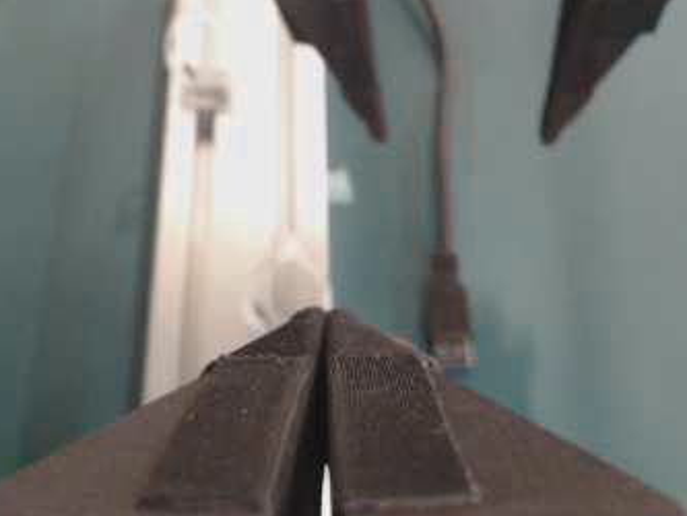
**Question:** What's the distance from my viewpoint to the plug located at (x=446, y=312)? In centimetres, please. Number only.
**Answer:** 46.6

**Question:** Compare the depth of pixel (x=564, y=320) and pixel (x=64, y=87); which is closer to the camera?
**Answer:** pixel (x=564, y=320)

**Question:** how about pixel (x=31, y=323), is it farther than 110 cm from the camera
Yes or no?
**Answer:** No.

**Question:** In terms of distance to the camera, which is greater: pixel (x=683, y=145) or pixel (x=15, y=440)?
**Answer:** pixel (x=683, y=145)

